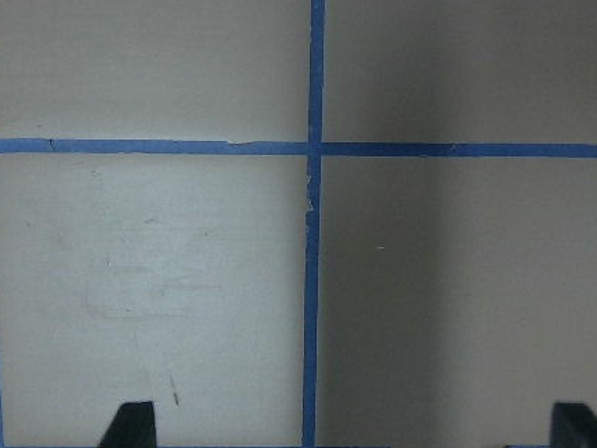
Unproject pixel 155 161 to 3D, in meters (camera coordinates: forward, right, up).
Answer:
(0.471, -0.105, 0.046)

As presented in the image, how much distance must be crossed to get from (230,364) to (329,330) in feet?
0.265

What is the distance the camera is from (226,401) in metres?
0.511

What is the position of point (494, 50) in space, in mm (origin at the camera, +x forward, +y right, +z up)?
(459, 141, 124)

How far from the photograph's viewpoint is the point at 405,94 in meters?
0.464

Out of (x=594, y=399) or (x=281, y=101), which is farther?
(x=594, y=399)

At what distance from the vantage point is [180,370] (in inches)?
19.89

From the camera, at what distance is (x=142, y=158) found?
0.470m

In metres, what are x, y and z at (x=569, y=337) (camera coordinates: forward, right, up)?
(0.506, 0.209, -0.087)

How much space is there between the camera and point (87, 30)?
450 millimetres

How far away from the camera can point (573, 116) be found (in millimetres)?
470

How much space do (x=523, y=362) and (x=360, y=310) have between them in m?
0.134

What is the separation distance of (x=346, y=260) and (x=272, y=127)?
4.48 inches

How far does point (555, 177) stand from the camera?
0.479 m

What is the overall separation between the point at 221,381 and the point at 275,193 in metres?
0.153

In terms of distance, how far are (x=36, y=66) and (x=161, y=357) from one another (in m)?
0.234

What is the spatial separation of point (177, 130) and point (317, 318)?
0.578 ft

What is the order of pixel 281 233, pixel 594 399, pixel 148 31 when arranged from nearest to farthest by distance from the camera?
pixel 148 31
pixel 281 233
pixel 594 399

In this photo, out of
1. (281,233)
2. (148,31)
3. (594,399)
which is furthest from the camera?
(594,399)

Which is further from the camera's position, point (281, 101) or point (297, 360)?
point (297, 360)

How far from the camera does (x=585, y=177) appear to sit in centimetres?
48.0

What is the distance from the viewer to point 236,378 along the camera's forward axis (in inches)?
19.97

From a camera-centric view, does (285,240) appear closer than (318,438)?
Yes
